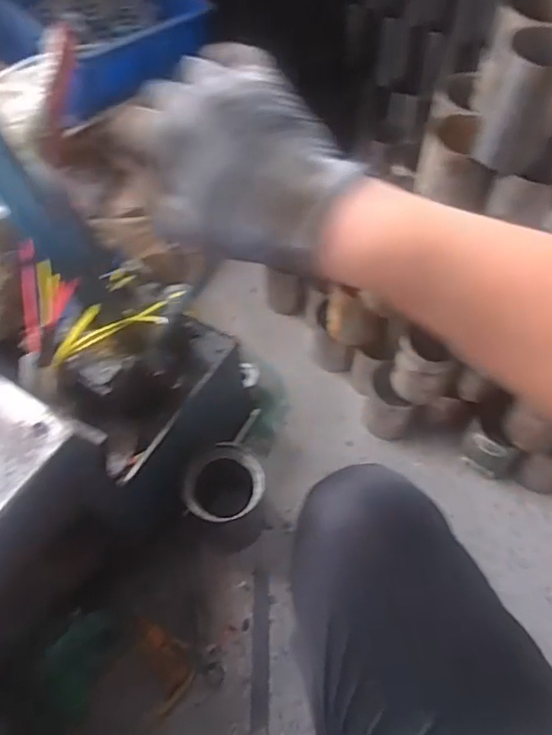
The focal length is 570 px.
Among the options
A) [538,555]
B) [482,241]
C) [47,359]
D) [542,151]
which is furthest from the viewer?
[538,555]

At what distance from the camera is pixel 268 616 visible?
0.898 metres

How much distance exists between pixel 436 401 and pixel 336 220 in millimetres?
713

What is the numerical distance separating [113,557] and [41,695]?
7.60 inches

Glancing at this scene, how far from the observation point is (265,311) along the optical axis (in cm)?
115.9

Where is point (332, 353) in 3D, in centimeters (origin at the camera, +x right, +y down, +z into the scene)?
(10.9, -2.8, 111.0)

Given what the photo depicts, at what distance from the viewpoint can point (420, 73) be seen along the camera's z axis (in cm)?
132.8

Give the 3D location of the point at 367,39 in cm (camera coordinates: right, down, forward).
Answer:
(21.8, -79.0, 134.3)

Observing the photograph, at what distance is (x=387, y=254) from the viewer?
0.316 meters

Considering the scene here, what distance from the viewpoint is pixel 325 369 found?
1.118 m

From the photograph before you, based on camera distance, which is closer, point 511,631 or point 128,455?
point 511,631

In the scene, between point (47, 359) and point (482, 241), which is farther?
point (47, 359)

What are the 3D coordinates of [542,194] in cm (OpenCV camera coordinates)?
(31.1, -20.3, 66.3)

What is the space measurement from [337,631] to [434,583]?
0.320 feet

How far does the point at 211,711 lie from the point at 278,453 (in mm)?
408

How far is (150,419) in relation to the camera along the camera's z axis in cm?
76.6

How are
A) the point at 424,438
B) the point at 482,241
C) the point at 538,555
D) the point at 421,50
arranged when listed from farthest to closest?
the point at 421,50 → the point at 424,438 → the point at 538,555 → the point at 482,241

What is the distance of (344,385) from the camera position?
1.071 metres

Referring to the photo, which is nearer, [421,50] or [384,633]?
[384,633]

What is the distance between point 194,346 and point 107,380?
0.172 m

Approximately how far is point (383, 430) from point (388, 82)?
88.1 cm

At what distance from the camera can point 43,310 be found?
71.7 centimetres

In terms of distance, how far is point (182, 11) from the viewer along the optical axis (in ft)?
3.733
